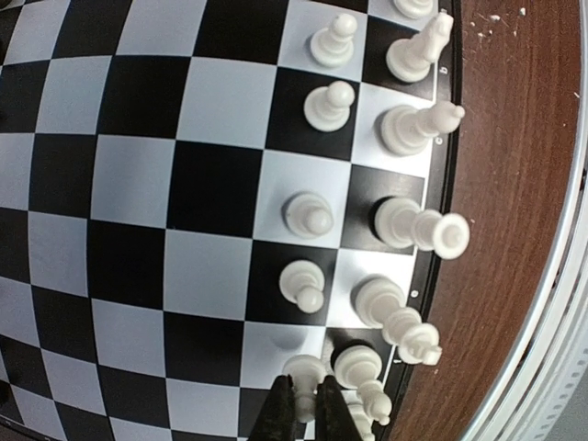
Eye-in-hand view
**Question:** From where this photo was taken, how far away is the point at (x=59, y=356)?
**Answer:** About 10.2 cm from the camera.

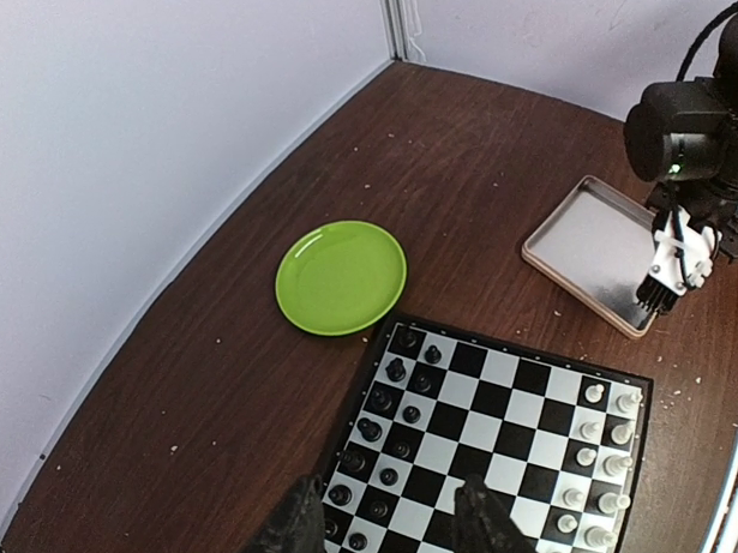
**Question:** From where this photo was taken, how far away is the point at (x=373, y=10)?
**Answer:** About 65.9 cm from the camera.

